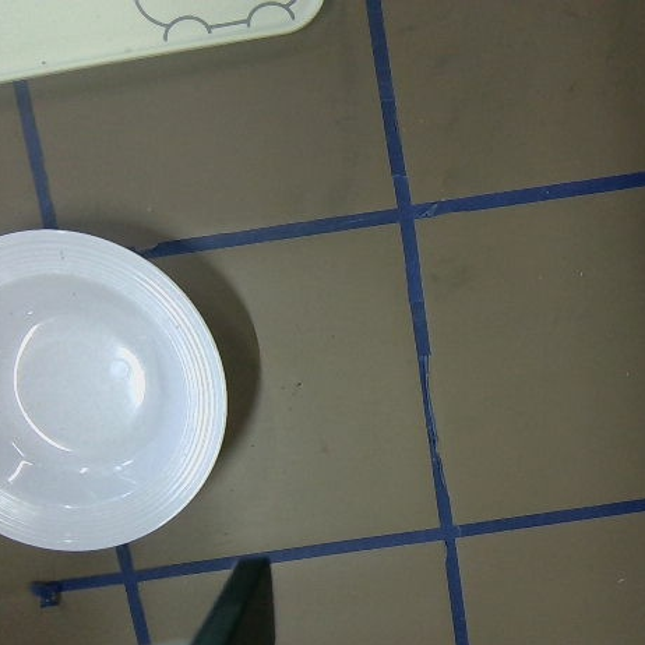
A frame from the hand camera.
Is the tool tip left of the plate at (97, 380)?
No.
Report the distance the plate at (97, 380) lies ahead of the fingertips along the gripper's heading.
308 mm.
